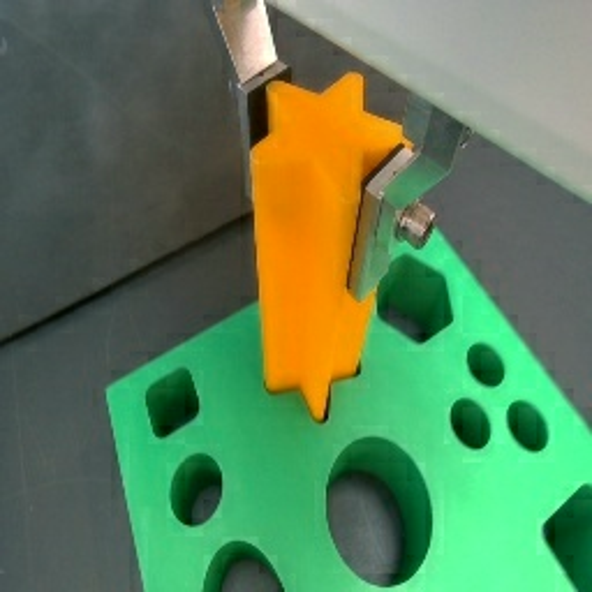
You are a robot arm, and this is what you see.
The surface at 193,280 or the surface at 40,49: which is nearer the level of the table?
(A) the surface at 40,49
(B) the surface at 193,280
B
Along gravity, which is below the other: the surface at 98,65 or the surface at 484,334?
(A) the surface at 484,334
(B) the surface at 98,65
A
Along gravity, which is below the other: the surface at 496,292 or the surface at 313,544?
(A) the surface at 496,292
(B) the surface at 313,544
A
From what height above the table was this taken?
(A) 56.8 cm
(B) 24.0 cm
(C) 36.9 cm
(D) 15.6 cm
B
